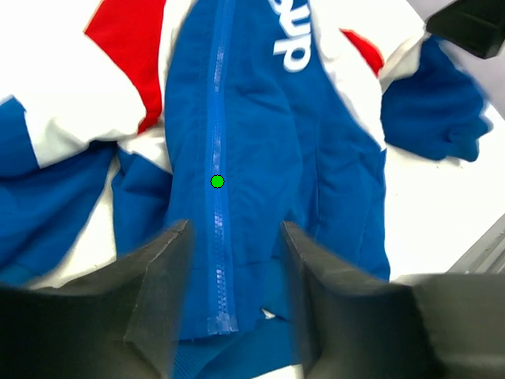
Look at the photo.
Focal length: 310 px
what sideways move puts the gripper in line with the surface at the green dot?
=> My estimate is 1.8 centimetres left.
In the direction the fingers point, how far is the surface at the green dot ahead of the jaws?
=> 7.9 centimetres or so.
